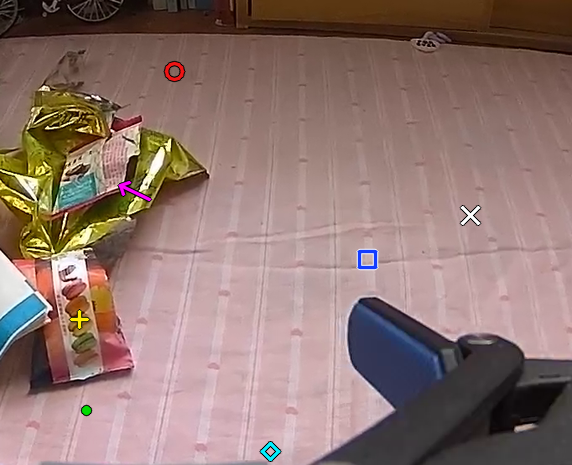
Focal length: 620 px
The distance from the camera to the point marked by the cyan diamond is 30.5 cm.
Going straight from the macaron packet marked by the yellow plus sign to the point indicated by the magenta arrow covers 8.9 cm.
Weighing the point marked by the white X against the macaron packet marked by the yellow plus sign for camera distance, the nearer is the macaron packet marked by the yellow plus sign.
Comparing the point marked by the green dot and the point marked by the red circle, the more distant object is the point marked by the red circle.
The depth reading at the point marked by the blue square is 39.0 cm.
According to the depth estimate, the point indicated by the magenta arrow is 36.3 cm from the camera.
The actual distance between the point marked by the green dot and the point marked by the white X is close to 27.6 cm.
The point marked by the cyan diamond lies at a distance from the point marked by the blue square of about 13.8 cm.
